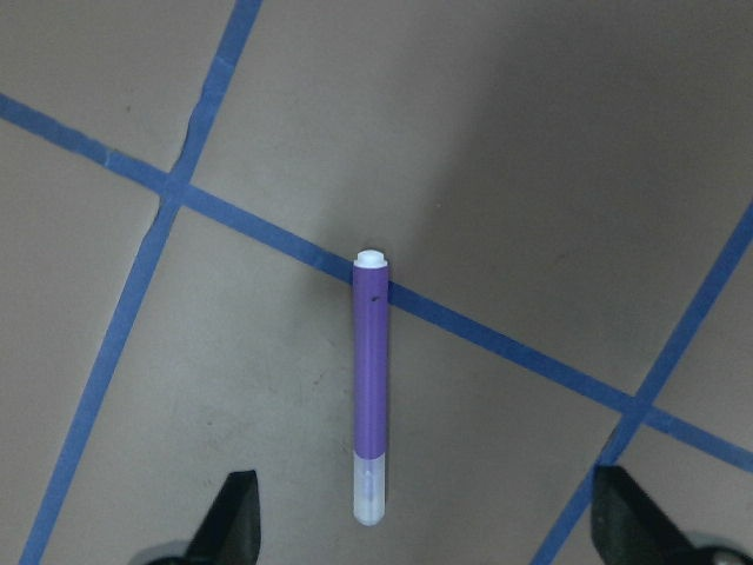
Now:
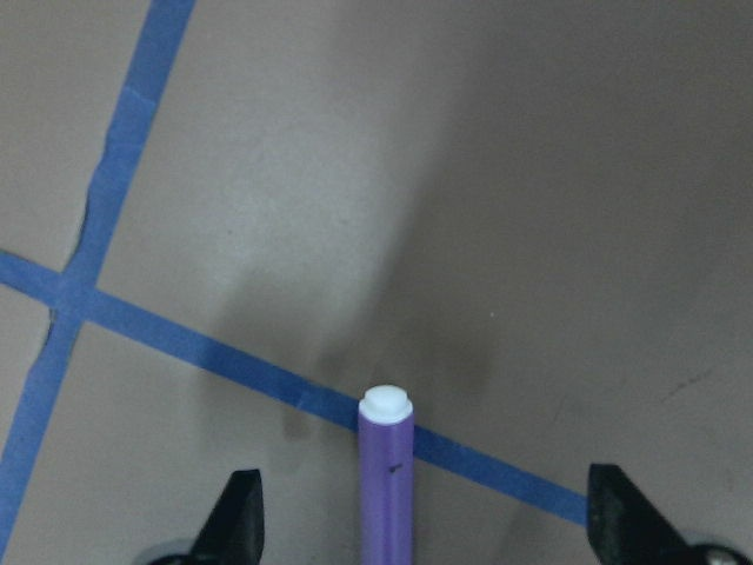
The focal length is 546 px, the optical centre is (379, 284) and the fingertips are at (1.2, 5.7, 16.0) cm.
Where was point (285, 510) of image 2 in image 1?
[304, 341]
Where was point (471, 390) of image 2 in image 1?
[426, 256]
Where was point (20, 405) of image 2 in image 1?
[135, 262]
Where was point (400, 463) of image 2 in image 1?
[379, 296]
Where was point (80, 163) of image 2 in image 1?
[185, 102]
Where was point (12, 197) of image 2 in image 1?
[142, 124]
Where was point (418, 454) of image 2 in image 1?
[392, 300]
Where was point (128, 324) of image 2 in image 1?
[209, 208]
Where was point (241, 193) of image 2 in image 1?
[284, 123]
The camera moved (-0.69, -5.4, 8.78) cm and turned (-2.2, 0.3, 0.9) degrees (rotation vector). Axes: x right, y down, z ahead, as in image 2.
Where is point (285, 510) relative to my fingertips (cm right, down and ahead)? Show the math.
Match in image 1: (304, 341)
Lens distortion: small
Corrected for the turn = (304, 341) rotated by (2.2, -0.3, -0.9) degrees = (302, 321)
Disparity in y = 321 - 510 = -189 px
Pixels from centre = 321 - 284 = 37 px
Depth = (focal length × move down - pixels from centre × move ahead) / disparity = (546 × (-5.4) - 37 × 8.78) / (-189) = (-2948.4 - 324.86) / (-189) = -3273.26 / (-189) = 17.3 cm
Right of the camera = (x - centre x) × depth / focal length = (285 - 379) × 17.3 / 546 = -3.0 cm
Down from the camera = (y - centre y) × depth / focal length = (510 - 284) × 17.3 / 546 = 7.2 cm
From the fingertips = (right, down, depth) - fingertips = (-3.0, 7.2, 17.3) - (1.2, 5.7, 16.0) = (-4.2, 1.5, 1.3) cm
If I closed now, would that point be between the fingertips? maybe
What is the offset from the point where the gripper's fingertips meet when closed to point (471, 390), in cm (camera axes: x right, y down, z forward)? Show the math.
Match in image 1: (426, 256)
Lens distortion: small
Corrected for the turn = (426, 256) rotated by (2.2, -0.3, -0.9) degrees = (423, 234)
Disparity in y = 234 - 390 = -156 px
Pixels from centre = 234 - 284 = -50 px
Depth = (focal length × move down - pixels from centre × move ahead) / disparity = (546 × (-5.4) - (-50) × 8.78) / (-156) = (-2948.4 - (-439)) / (-156) = -2509.4 / (-156) = 16.1 cm
Right of the camera = (x - centre x) × depth / focal length = (471 - 379) × 16.1 / 546 = 2.7 cm
Down from the camera = (y - centre y) × depth / focal length = (390 - 284) × 16.1 / 546 = 3.1 cm
From the fingertips = (right, down, depth) - fingertips = (2.7, 3.1, 16.1) - (1.2, 5.7, 16.0) = (1.5, -2.6, 0.1) cm
If I closed now, would that point be between the fingertips? no
